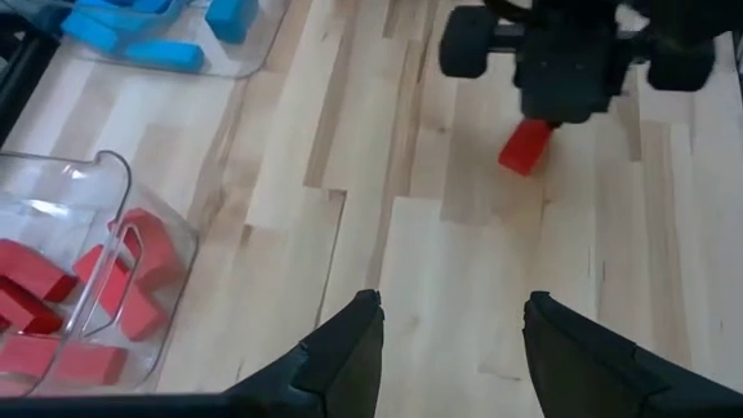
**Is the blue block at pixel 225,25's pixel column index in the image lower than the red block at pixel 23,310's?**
no

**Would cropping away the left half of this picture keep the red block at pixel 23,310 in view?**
no

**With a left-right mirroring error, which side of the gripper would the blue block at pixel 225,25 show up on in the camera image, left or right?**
right

